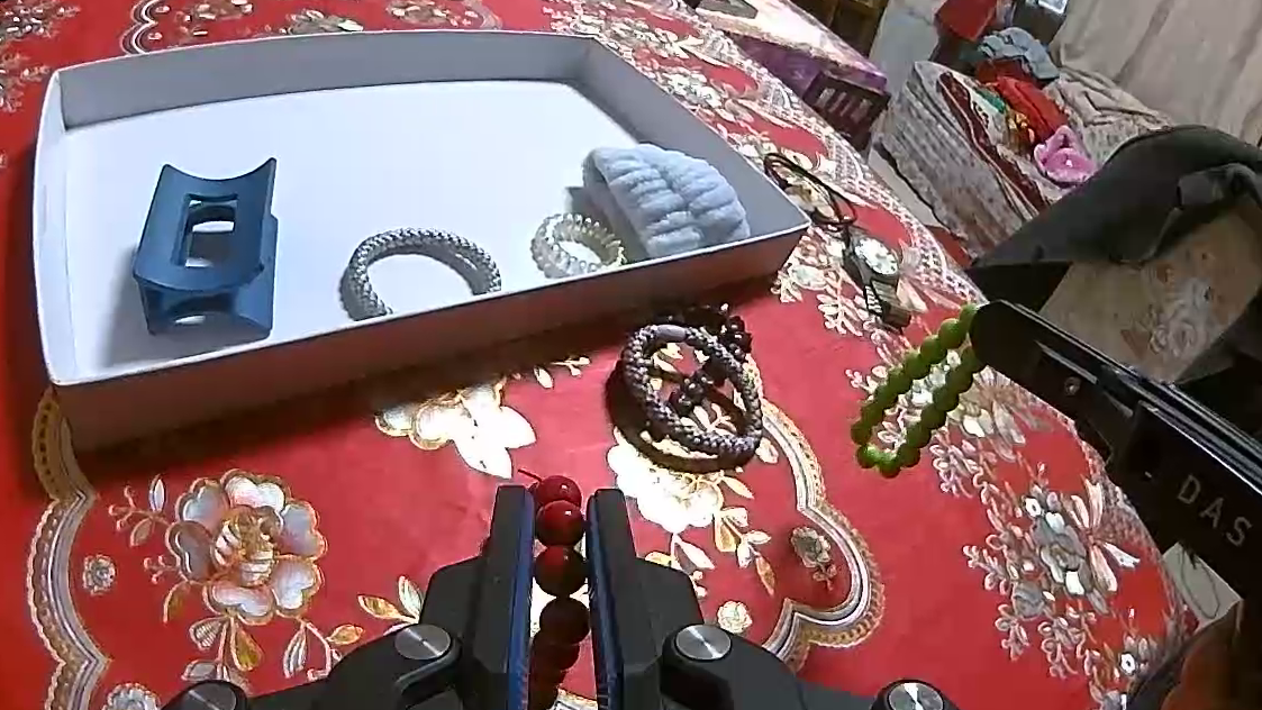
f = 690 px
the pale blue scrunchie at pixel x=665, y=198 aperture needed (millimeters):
68
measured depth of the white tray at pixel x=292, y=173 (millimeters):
298
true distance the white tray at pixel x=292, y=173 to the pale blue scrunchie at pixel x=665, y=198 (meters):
0.171
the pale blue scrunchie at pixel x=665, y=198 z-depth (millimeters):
302
